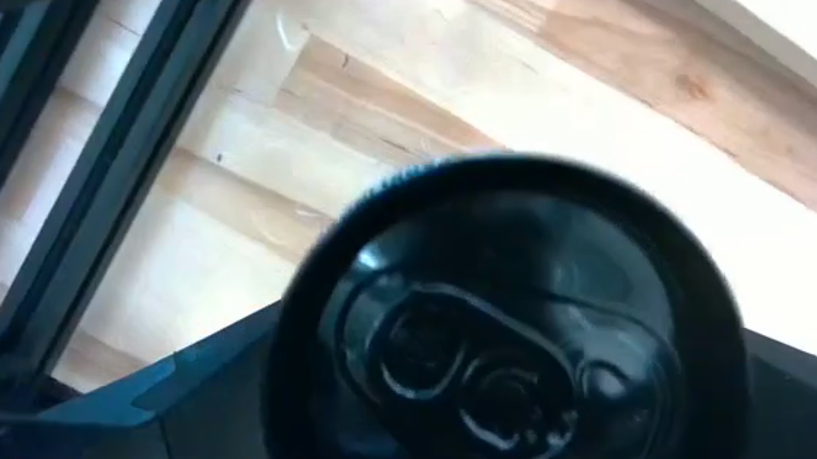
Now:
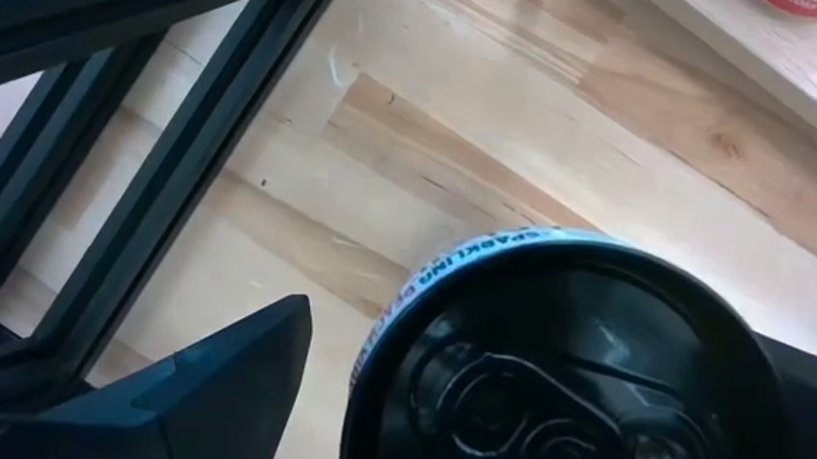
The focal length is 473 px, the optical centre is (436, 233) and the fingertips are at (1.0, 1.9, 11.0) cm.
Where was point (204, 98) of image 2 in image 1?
[145, 69]
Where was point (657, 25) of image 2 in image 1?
out of view
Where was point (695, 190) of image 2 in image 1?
[660, 131]
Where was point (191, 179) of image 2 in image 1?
[141, 158]
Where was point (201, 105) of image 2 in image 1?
[143, 77]
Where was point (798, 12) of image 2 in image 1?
out of view
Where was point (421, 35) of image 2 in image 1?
out of view
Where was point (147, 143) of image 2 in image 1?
[90, 122]
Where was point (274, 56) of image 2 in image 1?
[217, 21]
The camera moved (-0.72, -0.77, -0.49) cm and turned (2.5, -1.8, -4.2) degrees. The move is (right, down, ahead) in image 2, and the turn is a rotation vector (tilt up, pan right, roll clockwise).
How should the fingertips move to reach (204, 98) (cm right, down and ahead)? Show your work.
Match in image 1: (145, 69)
Lens distortion: small
Corrected for the turn = (145, 69) rotated by (-2.5, 1.8, 4.2) degrees = (181, 75)
Disparity in x = 181 − 204 = -23 px
Pixels from centre = 181 − 436 = -255 px
Depth = (focal length × move right − pixels from centre × move ahead) / disparity = (473 × (-0.72) − (-255) × (-0.49)) / (-23) = (-340.56 − 124.95) / (-23) = -465.51 / (-23) = 20.2 cm
Right of the camera = (x − centre x) × depth / focal length = (204 − 436) × 20.2 / 473 = -9.9 cm
Down from the camera = (y − centre y) × depth / focal length = (98 − 233) × 20.2 / 473 = -5.8 cm
Offset = (right, down, depth) − fingertips = (-9.9, -5.8, 20.2) − (1.0, 1.9, 11.0) = (-10.9, -7.7, 9.2) cm
Between the fingers? no
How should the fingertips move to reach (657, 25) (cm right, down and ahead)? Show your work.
Match in image 1: out of view, so can't triangulate
Depth ≈ 20.8 cm
Right of the camera = (x − centre x) × depth / focal length = (657 − 436) × 20.8 / 473 = 9.7 cm
Down from the camera = (y − centre y) × depth / focal length = (25 − 233) × 20.8 / 473 = -9.1 cm
Offset = (right, down, depth) − fingertips = (9.7, -9.1, 20.8) − (1.0, 1.9, 11.0) = (8.7, -11.0, 9.8) cm
Between the fingers? no
